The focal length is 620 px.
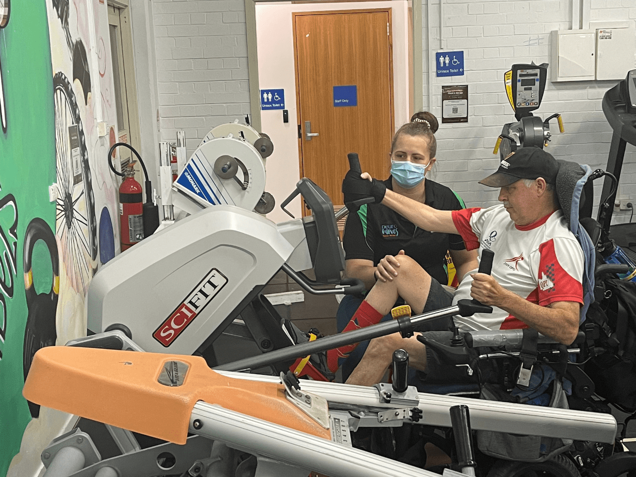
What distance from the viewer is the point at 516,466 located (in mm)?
1896

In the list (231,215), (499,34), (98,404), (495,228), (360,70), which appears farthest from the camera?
(360,70)

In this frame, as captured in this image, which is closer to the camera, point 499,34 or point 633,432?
point 633,432

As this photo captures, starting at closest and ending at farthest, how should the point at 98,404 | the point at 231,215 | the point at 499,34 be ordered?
the point at 98,404 → the point at 231,215 → the point at 499,34

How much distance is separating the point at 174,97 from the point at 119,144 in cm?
171

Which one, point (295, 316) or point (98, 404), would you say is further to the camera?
point (295, 316)

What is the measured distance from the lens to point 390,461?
1155mm

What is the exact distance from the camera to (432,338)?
7.11 feet

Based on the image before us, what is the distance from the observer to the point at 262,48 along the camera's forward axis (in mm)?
6508

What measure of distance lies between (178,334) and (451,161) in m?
4.23

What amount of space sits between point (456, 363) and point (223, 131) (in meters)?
2.43

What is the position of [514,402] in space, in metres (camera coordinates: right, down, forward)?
(0.62, 0.52, 1.96)

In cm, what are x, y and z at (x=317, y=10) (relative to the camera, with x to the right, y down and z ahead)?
(0, -237, 639)

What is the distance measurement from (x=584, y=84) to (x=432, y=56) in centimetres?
139

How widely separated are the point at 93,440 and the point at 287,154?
549cm

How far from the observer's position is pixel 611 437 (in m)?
1.68

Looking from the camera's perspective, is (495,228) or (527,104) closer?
(495,228)

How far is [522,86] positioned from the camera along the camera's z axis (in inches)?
190

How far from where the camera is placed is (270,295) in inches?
183

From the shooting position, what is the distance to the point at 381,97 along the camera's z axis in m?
6.57

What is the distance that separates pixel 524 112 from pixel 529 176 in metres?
3.05

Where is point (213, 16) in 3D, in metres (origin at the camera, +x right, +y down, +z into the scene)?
(-0.91, -1.93, 5.34)

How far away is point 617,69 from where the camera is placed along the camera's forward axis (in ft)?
17.7
